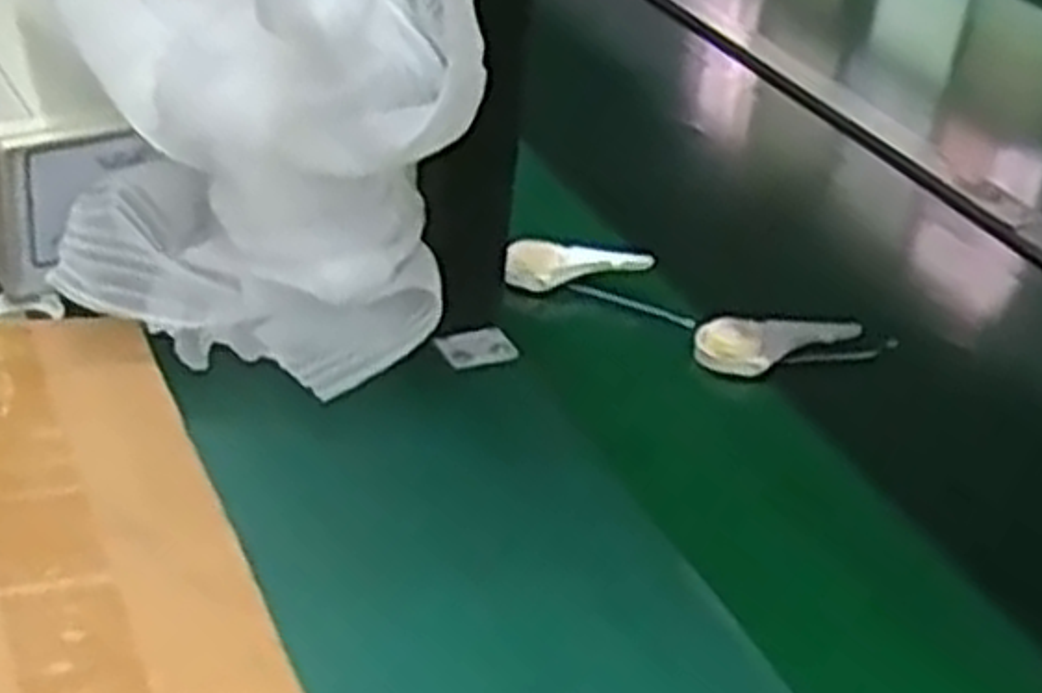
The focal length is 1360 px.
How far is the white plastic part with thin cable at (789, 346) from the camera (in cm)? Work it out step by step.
Endpoints: (692, 338), (895, 346)
True size ≈ 12.0 cm
Apparent size = √((895 − 692)² + (346 − 338)²) = 203 px
Distance = focal length × true size ÷ apparent size = 1360 × 12.0 ÷ 203 = 80.4 cm
